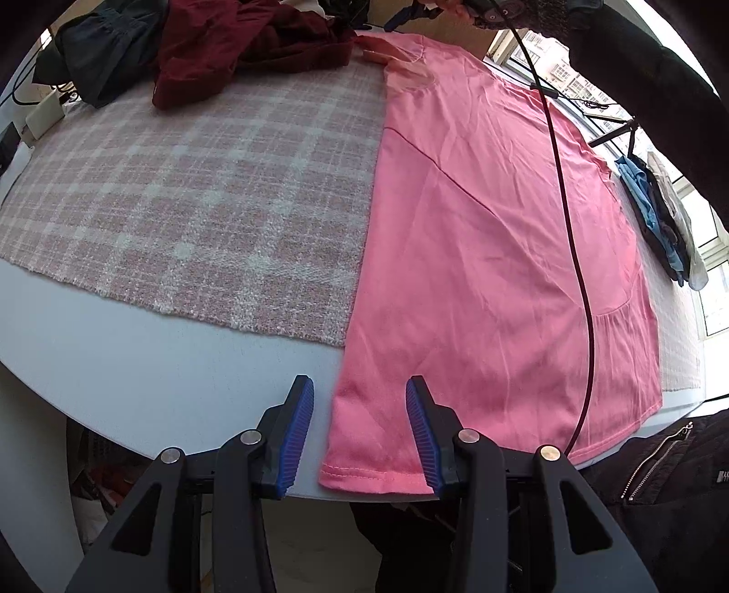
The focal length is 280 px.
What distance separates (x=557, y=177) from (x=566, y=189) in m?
0.02

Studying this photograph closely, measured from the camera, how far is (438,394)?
5.52 inches

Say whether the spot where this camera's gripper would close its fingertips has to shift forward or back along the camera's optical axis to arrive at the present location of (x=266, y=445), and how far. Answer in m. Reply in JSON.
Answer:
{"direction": "back", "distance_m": 0.059}

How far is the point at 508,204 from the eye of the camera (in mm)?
200

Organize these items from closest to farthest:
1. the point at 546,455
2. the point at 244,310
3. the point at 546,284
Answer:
the point at 546,455, the point at 244,310, the point at 546,284

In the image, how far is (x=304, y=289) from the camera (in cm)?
14.1

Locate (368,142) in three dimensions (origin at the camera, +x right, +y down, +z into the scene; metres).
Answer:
(0.007, -0.124, 0.185)

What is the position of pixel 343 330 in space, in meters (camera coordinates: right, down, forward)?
(-0.008, 0.011, 0.140)

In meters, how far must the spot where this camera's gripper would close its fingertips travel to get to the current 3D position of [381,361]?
0.02

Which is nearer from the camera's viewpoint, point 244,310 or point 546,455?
point 546,455

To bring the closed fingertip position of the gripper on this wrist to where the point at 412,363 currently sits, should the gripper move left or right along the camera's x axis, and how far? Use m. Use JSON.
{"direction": "right", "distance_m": 0.027}

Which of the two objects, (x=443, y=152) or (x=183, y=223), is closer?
(x=183, y=223)

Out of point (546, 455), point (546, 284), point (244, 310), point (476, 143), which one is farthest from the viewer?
point (476, 143)

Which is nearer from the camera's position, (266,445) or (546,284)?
(266,445)

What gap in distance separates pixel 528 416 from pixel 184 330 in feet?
0.67

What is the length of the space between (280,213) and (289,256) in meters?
0.03

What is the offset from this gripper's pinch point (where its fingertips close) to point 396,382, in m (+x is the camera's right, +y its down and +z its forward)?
(0.018, 0.003, 0.007)

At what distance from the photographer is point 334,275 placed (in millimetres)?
147

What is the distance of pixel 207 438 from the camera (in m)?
0.11

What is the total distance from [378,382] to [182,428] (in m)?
0.10

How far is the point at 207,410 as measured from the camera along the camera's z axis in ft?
0.37

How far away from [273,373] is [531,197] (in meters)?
0.26

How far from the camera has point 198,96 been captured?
17.0 cm

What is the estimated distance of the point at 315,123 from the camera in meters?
0.18

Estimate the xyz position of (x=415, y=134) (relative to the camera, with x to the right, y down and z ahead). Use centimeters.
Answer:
(4.7, -14.6, 20.2)

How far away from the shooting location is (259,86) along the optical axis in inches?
7.37

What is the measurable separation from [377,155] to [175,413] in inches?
8.08
